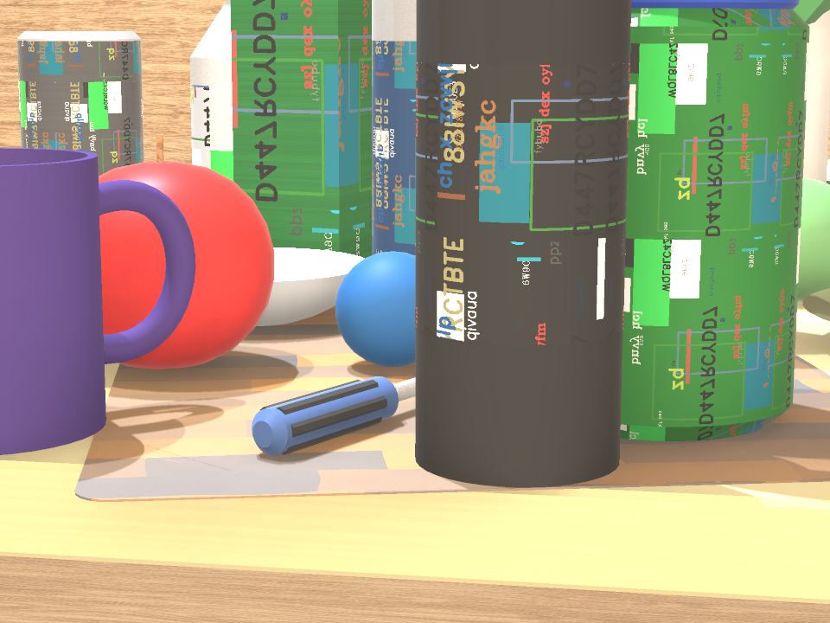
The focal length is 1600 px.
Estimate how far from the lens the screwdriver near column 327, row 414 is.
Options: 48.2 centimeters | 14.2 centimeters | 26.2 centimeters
48.2 centimeters
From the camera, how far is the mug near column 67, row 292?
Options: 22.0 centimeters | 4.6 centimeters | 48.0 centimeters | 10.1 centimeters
48.0 centimeters
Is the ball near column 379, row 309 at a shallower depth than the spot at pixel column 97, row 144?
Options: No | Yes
Yes
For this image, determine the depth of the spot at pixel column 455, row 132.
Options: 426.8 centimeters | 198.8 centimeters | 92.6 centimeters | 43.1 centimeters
43.1 centimeters
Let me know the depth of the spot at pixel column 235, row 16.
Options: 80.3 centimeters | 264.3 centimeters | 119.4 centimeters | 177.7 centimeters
80.3 centimeters
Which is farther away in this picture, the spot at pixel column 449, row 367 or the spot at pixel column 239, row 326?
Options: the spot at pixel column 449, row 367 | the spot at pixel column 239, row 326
the spot at pixel column 239, row 326
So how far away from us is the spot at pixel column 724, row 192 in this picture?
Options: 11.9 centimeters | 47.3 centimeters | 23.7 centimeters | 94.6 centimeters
47.3 centimeters
